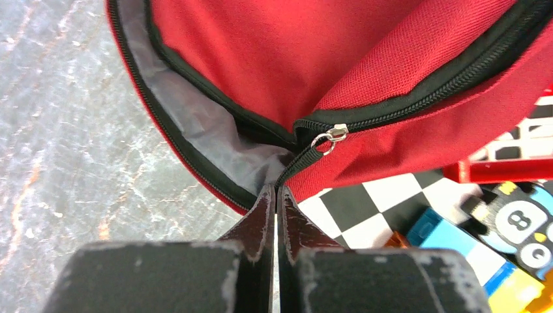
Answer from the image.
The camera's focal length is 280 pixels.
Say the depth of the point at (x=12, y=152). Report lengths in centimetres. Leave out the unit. 30.2
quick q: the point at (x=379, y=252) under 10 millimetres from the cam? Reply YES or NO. NO
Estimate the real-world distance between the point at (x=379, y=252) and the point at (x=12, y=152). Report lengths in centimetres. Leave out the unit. 40.4
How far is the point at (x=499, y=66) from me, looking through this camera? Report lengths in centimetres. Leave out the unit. 11.7
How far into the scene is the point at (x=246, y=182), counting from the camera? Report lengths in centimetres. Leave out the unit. 15.7
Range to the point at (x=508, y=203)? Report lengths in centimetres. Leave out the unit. 19.8
